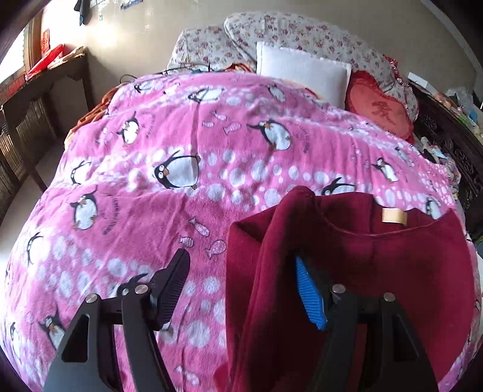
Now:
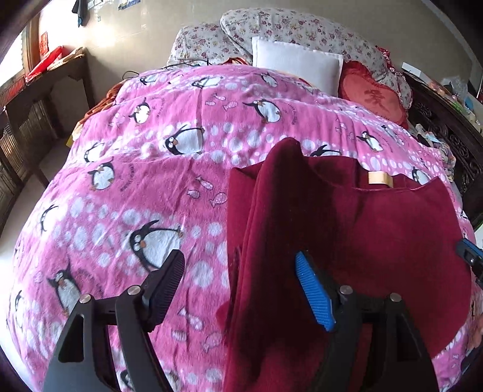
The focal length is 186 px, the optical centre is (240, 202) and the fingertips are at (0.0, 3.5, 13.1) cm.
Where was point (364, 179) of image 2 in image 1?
[378, 217]
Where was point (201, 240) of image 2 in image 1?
[196, 298]
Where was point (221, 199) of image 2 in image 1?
[219, 248]
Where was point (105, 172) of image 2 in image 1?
[87, 206]
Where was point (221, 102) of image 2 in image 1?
[221, 124]
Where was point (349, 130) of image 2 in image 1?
[364, 157]
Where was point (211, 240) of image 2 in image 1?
[207, 298]
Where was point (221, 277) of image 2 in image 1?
[219, 337]
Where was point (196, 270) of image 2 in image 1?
[192, 330]
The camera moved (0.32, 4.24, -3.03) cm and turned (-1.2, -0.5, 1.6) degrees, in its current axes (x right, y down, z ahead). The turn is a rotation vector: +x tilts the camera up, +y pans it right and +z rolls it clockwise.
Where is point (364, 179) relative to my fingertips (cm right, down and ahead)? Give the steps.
Same point in image 1: (378, 217)
Lens distortion: too large to triangulate
Depth ≈ 21.7 cm
Right of the camera ≈ 17.5 cm
Down from the camera ≈ -3.2 cm
From the fingertips = (right, down, depth) - fingertips = (17.5, -3.2, 21.7) - (0.0, 3.5, 13.1) = (17.5, -6.7, 8.6) cm
Between the fingers? no
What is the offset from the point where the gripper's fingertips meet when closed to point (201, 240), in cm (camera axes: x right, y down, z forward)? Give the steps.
Same point in image 1: (196, 298)
Lens distortion: too large to triangulate
Depth ≈ 16.9 cm
Right of the camera = (x - centre x) · depth / focal length = (201 - 240) · 16.9 / 186 = -3.5 cm
Down from the camera = (y - centre y) · depth / focal length = (240 - 202) · 16.9 / 186 = 3.5 cm
From the fingertips = (right, down, depth) - fingertips = (-3.5, 3.5, 16.9) - (0.0, 3.5, 13.1) = (-3.5, 0.0, 3.8) cm
Between the fingers? no
